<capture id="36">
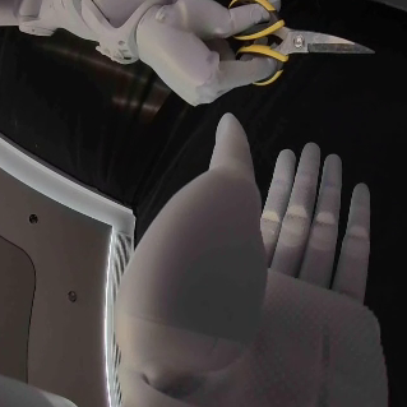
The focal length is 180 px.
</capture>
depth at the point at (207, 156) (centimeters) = 90.1
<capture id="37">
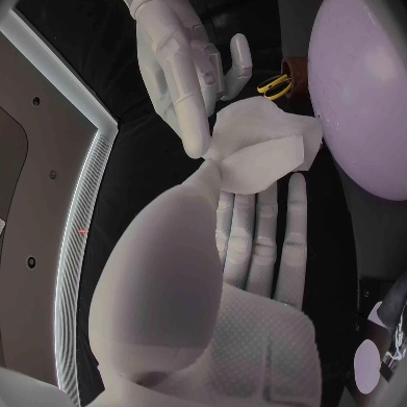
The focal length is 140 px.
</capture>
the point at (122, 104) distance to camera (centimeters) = 118.2
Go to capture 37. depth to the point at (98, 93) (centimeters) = 103.3
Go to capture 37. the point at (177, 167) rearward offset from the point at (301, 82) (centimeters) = 60.2
